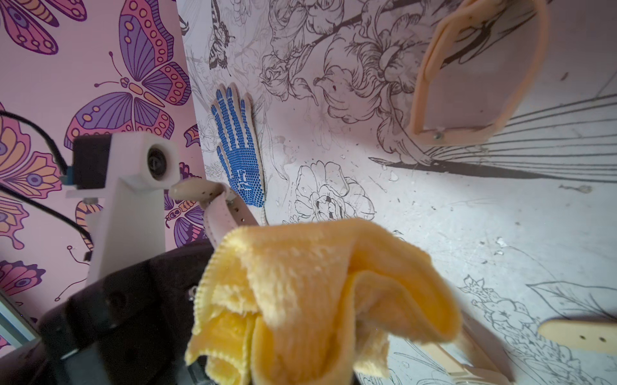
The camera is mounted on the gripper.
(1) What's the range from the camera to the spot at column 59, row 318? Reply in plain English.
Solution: I'd say 3.4 inches.
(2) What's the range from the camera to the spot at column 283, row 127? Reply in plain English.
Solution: I'd say 9.7 inches.
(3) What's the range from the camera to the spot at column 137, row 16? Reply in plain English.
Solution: I'd say 15.2 inches.
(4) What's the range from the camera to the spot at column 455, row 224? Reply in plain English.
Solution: I'd say 5.6 inches.
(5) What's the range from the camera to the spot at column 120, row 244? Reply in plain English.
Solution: I'd say 4.8 inches.
